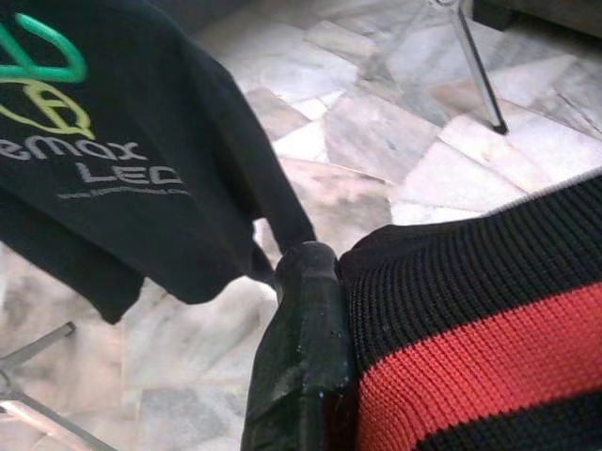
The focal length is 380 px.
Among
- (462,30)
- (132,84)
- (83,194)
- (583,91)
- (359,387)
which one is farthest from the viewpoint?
(583,91)

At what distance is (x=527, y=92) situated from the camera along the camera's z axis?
44.50 inches

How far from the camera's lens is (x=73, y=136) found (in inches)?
13.07

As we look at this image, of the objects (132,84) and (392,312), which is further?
(132,84)

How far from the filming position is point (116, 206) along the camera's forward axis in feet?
1.47

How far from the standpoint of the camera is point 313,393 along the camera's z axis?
0.199 feet

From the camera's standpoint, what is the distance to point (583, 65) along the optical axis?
1.16 metres

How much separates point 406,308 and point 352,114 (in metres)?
1.18

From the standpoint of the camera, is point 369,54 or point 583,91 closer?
point 583,91

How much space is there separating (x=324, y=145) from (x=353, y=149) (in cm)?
8.9

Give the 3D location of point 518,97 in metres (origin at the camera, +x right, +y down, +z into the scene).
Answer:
(0.641, -0.388, 1.125)

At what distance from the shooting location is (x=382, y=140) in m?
1.10

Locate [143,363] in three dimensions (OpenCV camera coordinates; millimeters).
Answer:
(-365, 310, 851)

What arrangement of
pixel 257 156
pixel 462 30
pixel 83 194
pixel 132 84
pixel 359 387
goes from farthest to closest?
pixel 462 30, pixel 83 194, pixel 257 156, pixel 132 84, pixel 359 387

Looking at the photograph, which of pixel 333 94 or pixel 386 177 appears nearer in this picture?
pixel 386 177

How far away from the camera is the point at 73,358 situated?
875 mm

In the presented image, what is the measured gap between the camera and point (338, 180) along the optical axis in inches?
41.10

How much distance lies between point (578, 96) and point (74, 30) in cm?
130.3

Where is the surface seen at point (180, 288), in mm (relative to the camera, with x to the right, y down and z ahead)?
(-204, 103, 618)

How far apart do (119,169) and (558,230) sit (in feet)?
1.30

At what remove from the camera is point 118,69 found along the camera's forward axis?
0.824 ft

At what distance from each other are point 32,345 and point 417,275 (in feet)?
2.84

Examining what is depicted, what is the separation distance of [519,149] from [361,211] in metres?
0.47
